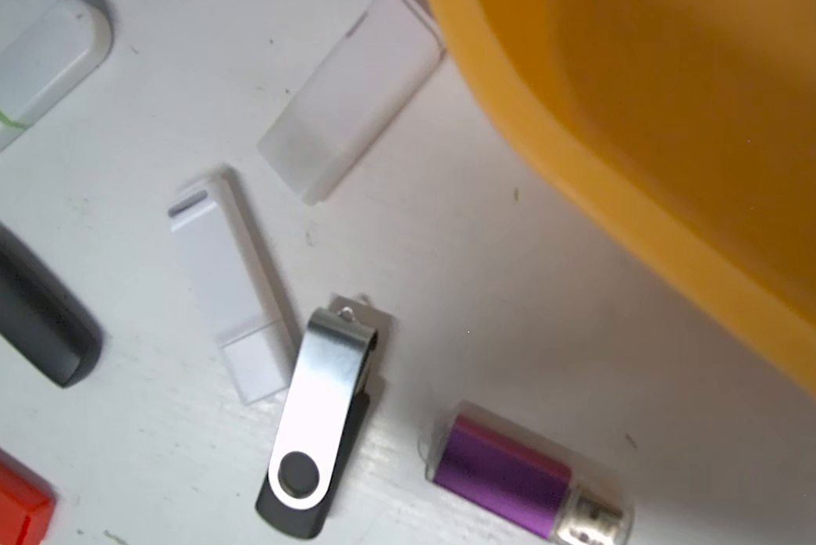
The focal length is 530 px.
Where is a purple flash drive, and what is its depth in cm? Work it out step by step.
Position in the image: (487, 467)
Edge pixels: (438, 442), (626, 538)
Apparent size = sqrt((626 - 438)^2 + (538 - 442)^2) = 211 px
Physical size: about 5.1 cm
Distance from the camera = focal length * physical size / apparent size = 530 * 5.1 / 211 = 12.8 cm
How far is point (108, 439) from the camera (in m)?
0.153
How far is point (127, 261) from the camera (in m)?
0.147
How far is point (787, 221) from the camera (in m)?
0.116
